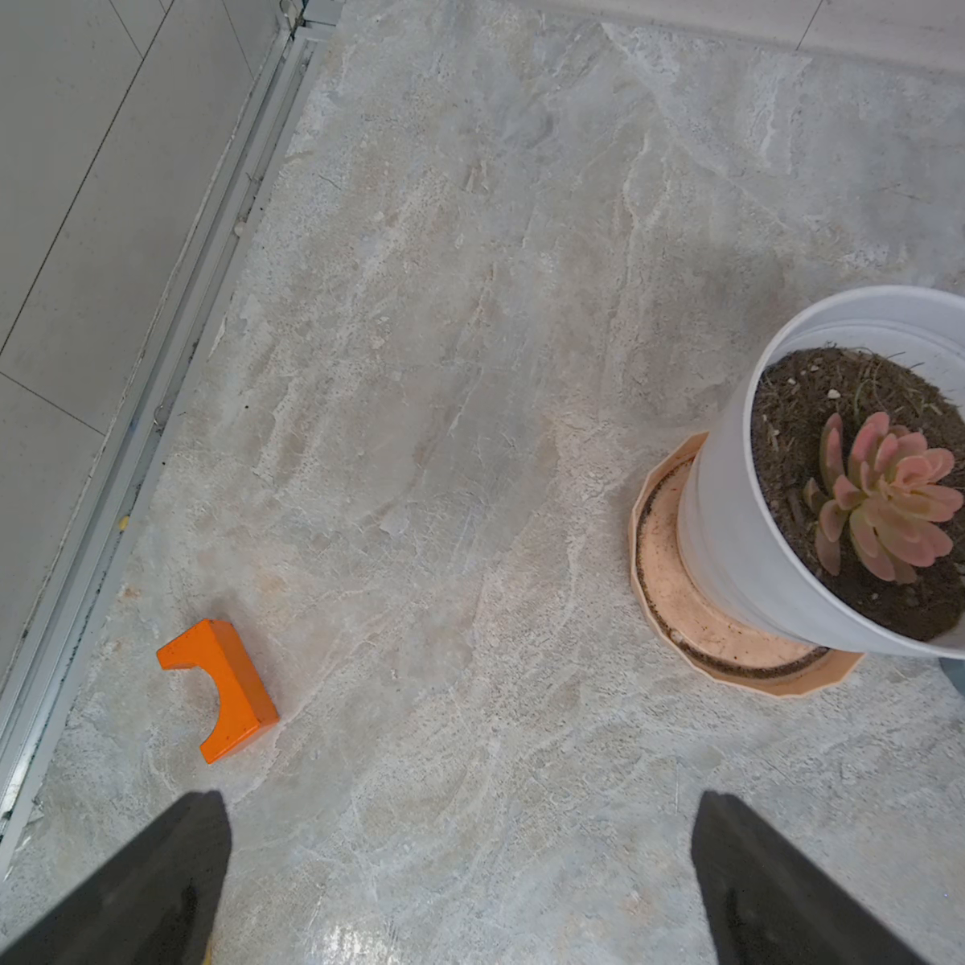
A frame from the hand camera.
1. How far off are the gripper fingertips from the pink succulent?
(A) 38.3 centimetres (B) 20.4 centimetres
(B)
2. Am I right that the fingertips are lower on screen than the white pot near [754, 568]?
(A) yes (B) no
(A)
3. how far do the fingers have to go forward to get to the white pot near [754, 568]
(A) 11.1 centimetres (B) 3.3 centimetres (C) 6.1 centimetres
(A)
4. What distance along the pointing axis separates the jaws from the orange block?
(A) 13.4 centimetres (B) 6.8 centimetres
(A)
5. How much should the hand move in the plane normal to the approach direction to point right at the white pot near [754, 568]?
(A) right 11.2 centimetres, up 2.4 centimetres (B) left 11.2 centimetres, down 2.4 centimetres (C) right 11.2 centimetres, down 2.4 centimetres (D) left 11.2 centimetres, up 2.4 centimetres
(C)
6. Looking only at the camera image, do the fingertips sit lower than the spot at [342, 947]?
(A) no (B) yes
(A)
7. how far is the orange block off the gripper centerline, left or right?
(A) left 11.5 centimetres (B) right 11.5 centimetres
(A)
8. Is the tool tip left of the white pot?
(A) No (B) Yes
(B)
